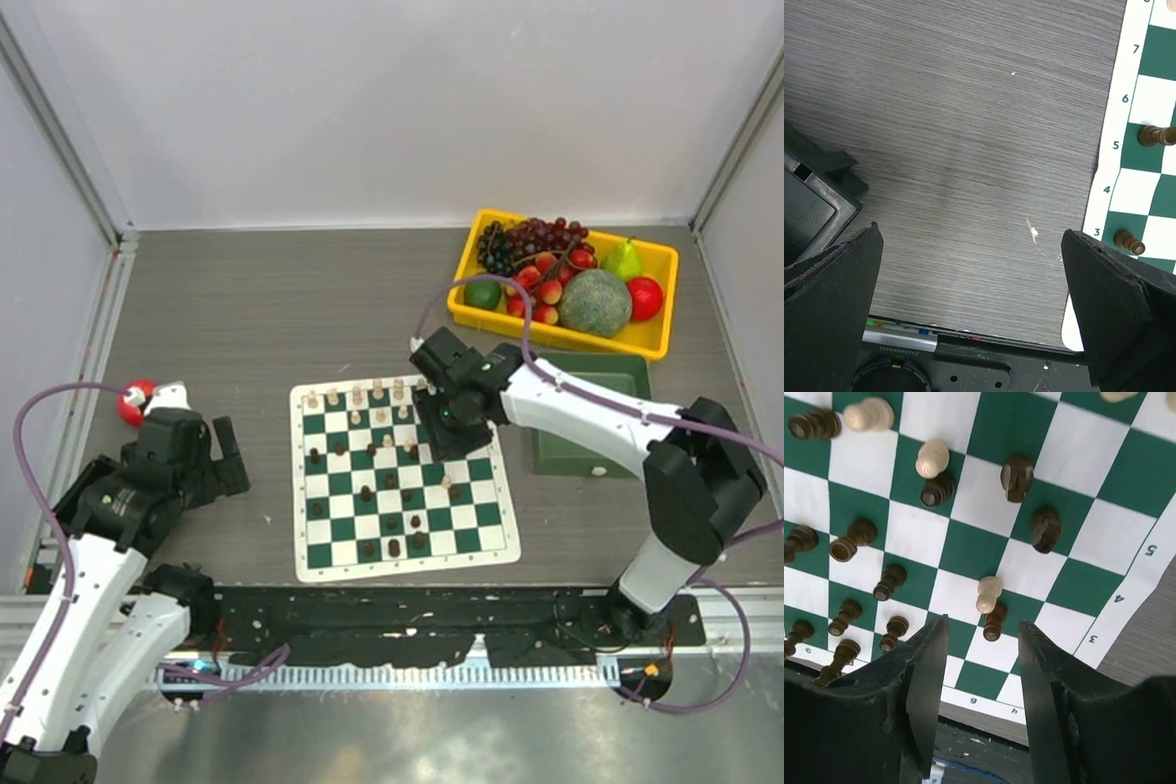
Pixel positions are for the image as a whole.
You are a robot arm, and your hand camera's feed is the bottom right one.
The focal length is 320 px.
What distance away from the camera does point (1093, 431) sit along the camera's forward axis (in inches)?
6.07

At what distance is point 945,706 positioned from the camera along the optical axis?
0.948 ft

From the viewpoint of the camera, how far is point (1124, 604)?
0.669 feet

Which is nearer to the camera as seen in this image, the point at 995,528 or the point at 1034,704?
the point at 1034,704

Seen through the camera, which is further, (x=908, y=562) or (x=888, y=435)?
(x=908, y=562)

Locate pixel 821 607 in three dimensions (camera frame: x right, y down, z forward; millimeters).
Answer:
(-119, 14, 243)

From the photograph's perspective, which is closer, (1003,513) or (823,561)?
(1003,513)

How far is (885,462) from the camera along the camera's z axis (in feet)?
0.58

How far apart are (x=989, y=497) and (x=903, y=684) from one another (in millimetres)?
129

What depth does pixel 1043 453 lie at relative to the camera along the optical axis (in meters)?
0.16

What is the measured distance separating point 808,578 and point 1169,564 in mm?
239

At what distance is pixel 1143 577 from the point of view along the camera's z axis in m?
0.19

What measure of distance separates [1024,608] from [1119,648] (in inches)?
2.98

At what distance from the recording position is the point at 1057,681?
0.08 metres

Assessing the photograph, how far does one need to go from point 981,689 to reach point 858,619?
4.52 inches

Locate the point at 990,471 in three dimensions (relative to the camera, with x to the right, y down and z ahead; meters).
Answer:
(0.006, -0.063, 0.172)

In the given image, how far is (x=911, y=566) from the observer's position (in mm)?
212
